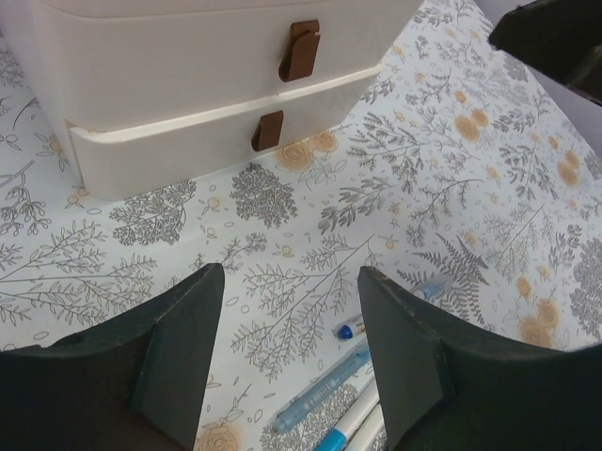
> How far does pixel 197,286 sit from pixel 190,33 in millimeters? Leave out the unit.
131
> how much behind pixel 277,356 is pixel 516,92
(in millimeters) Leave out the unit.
287
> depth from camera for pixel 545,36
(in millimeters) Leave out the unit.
165
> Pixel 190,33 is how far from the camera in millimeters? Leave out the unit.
178
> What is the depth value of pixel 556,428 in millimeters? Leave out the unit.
44
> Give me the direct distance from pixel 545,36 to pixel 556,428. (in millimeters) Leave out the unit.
184
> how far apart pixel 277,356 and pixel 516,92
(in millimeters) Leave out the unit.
551
